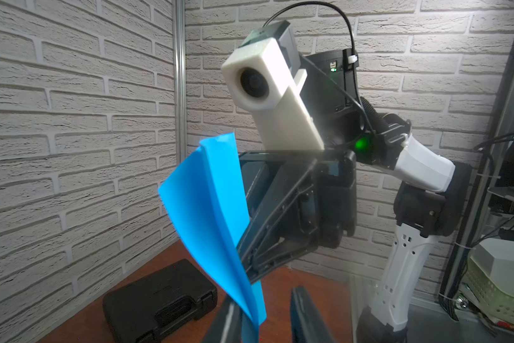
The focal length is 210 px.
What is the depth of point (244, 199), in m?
0.124
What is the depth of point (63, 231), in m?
0.542
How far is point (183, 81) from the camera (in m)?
0.844
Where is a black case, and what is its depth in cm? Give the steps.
Position in the image: (148, 308)
Edges: (147, 275), (173, 331)
Span in the image = √((173 − 147)² + (331 − 275)²) = 62 px
Actual span ≈ 16.5 cm
Depth = focal length × actual span ÷ span in the image = 210 × 16.5 ÷ 62 = 55.9 cm
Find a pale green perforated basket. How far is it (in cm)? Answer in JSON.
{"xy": [500, 306], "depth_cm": 59.9}
